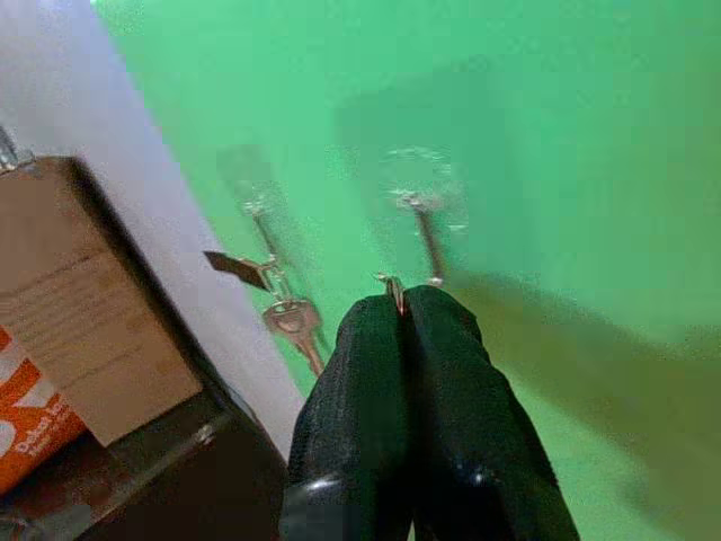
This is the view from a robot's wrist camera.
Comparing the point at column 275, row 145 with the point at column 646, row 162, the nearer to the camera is the point at column 646, row 162.
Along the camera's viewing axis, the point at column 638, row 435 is 0.094 m out.
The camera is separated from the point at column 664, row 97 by 0.061 m.
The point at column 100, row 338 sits 0.606 m from the camera.
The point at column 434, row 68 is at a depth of 0.086 m.
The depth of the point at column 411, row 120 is 0.097 m.
